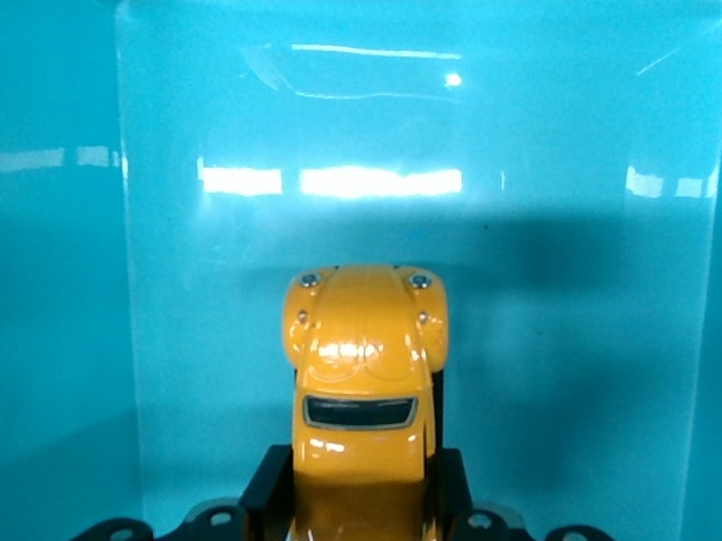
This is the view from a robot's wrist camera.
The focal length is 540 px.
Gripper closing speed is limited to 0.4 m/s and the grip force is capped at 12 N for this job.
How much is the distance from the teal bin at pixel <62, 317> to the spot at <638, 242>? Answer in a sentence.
The distance from the teal bin at pixel <62, 317> to the spot at <638, 242> is 20.3 centimetres.
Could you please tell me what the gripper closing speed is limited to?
0.4 m/s
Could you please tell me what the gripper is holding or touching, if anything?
The gripper appears to be holding a yellow toy car between its black fingers.
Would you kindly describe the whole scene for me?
The view looks down into a glossy blue bin with bright light reflections on its surface. At the bottom edge, a yellow toy car with a dark window sits between two black gripper fingers. Soft shadows fall across the bin, and no other toys are in view.
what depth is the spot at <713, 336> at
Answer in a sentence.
In this image, the depth of the spot at <713, 336> is roughly 18.6 centimetres.
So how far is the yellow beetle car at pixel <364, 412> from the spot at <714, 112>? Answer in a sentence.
The vector from the yellow beetle car at pixel <364, 412> to the spot at <714, 112> has a length of 16.2 centimetres.
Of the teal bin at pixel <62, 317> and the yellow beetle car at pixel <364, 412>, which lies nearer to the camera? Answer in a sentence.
Between the teal bin at pixel <62, 317> and the yellow beetle car at pixel <364, 412>, the one closer to the camera is the yellow beetle car.
